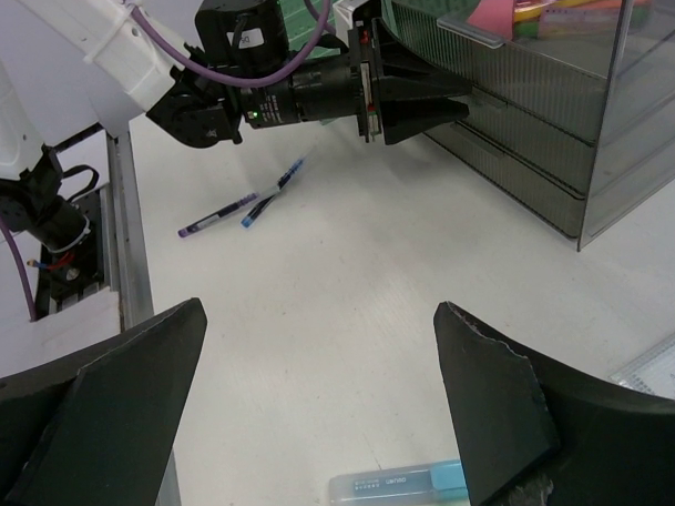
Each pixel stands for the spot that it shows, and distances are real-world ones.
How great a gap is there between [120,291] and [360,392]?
337 millimetres

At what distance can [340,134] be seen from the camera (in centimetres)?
57.9

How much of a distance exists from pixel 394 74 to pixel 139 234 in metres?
0.398

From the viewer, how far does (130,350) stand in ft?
0.319

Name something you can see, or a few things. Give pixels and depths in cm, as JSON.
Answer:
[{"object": "white desk", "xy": [347, 367], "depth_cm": 36.8}]

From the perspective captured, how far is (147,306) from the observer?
49.5 cm

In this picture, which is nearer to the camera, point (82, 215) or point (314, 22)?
point (82, 215)

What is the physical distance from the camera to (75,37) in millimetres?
367

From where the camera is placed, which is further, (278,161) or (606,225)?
(278,161)

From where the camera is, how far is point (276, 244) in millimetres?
487

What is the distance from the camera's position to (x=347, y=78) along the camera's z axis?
38.8cm

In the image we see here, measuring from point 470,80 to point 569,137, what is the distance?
0.351 feet

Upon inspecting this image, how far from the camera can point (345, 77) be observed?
1.273ft

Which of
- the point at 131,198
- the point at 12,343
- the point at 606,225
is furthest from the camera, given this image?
the point at 131,198

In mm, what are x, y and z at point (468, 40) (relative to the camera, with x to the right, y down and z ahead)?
(106, -172, 353)

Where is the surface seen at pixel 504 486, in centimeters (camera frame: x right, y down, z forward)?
(3.5, 4.8, 8.8)

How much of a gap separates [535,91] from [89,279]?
1.750 feet

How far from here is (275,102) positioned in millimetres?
402
